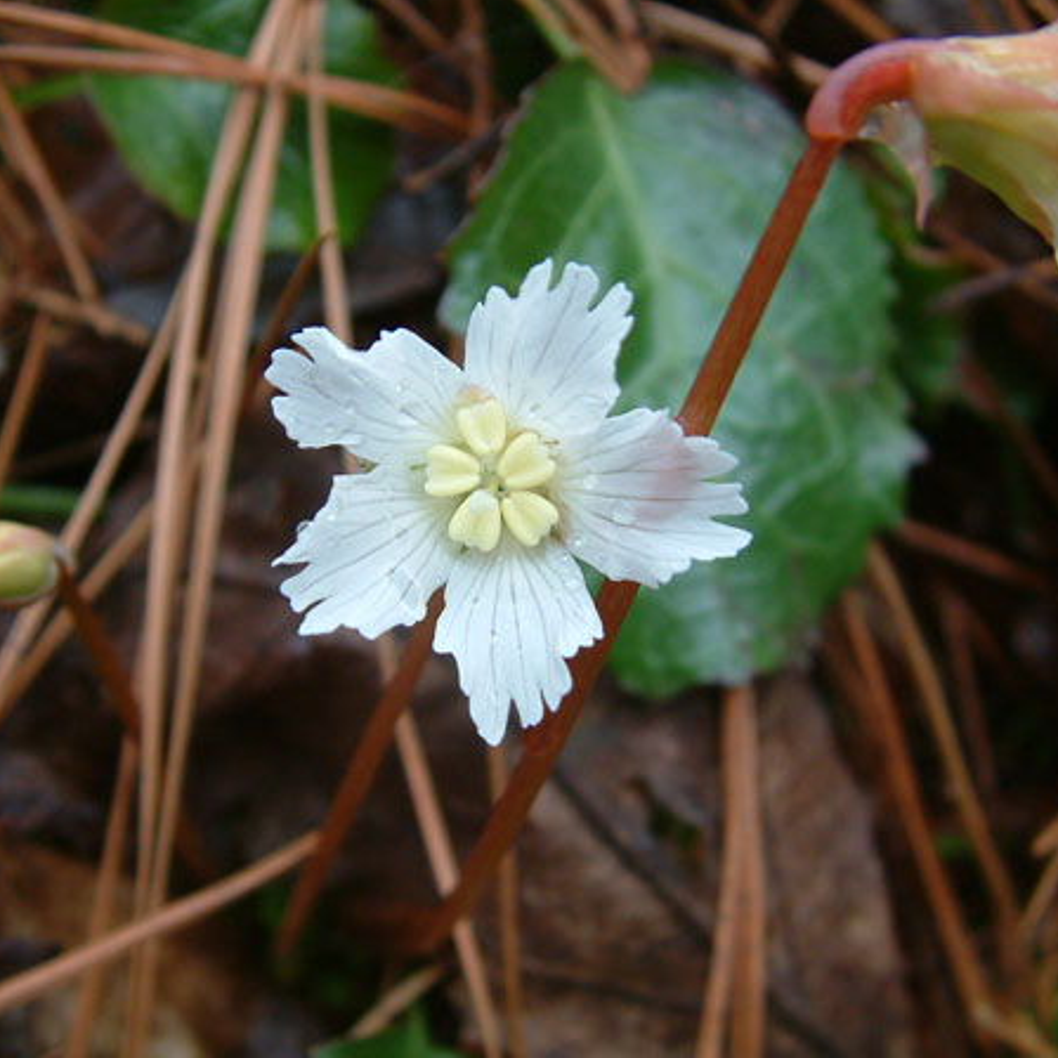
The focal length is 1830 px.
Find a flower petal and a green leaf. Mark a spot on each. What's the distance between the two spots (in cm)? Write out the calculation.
Flower petal: pixel (516, 631), depth ≈ 8.8 cm
Green leaf: pixel (681, 275), depth ≈ 13.2 cm
Offset across the image ≈ 2.5 cm
Depth offset = 13.2 − 8.8 = 4.4 cm
Distance = √(offset across the image² + depth offset²) = √(2.5² + 4.4²) = 5.1 cm
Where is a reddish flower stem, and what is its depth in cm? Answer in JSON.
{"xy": [622, 593], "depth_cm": 9.1}
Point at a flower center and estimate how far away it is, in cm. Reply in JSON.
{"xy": [492, 480], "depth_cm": 9.1}
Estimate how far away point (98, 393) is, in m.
0.14
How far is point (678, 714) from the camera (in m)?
0.13
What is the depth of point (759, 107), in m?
0.14
